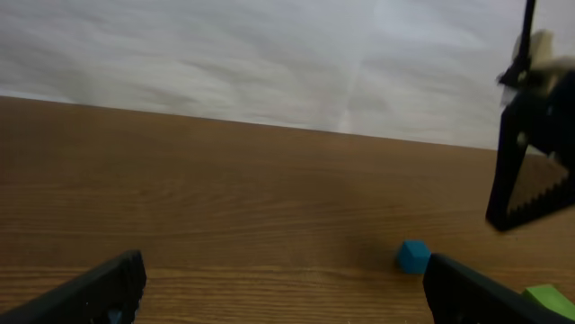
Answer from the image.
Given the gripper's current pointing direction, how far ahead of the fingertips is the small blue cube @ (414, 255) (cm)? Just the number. 18.8
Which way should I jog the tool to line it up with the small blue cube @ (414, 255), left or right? right
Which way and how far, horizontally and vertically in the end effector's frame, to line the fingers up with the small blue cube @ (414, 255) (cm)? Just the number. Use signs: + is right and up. [14.1, -16.8]
